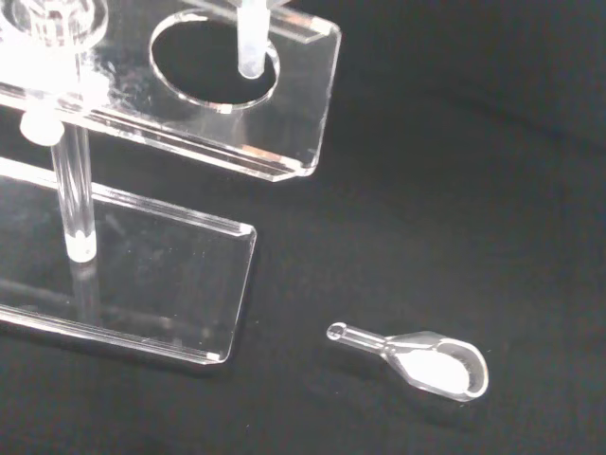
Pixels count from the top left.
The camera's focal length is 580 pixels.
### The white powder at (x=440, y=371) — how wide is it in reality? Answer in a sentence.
My estimate is 2.2 cm.

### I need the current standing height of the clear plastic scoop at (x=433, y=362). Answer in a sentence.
Its top is 2.2 cm up.

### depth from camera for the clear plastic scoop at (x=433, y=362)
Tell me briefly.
Roughly 37.5 cm from the viewpoint.

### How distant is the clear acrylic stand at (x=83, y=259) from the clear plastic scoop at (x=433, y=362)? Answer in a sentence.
That's roughly 22.5 cm.

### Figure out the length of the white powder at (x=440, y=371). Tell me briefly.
around 5.0 cm

